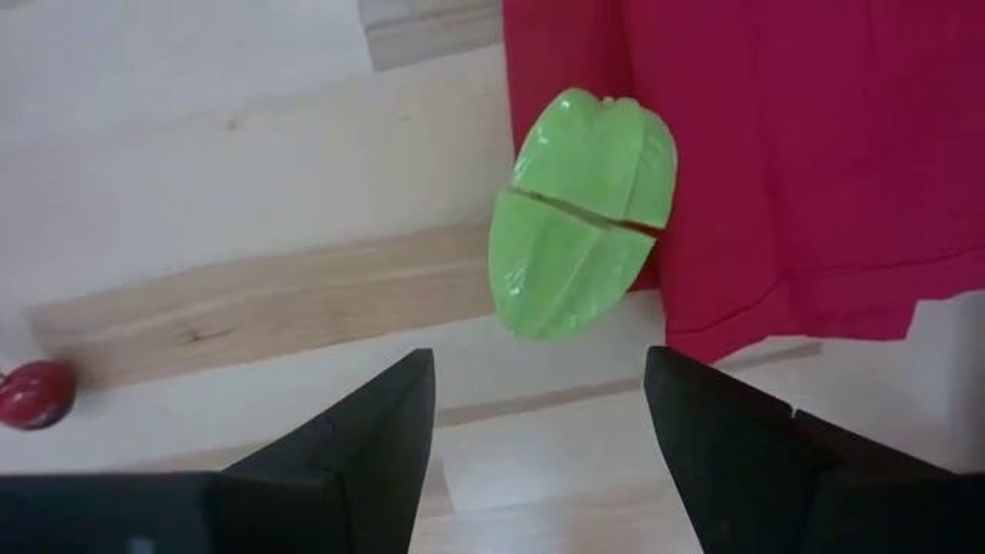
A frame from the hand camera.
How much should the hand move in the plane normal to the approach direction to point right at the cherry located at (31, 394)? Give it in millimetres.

174 left and 44 down

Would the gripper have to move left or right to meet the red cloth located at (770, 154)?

right

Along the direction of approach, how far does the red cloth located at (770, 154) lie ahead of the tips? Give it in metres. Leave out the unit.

0.059

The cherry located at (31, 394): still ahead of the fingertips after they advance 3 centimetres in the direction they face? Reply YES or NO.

YES

